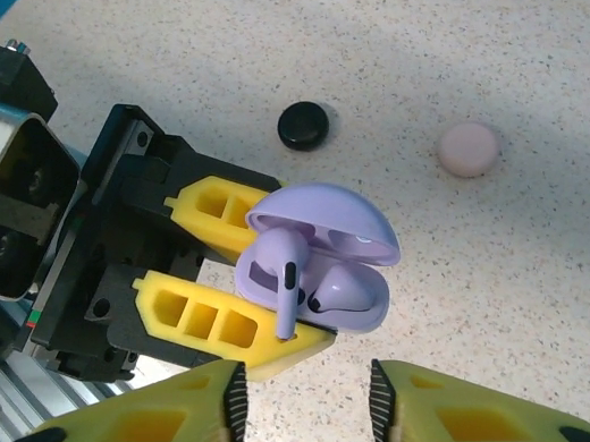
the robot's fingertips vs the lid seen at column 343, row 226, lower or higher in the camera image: Lower
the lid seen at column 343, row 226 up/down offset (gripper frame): Up: 1.5 cm
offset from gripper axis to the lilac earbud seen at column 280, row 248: Left: 0.8 cm and up: 0.6 cm
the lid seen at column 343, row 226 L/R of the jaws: Right
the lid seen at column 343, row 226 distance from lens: 12.4 cm
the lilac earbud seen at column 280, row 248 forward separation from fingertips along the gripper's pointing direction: 4.5 cm
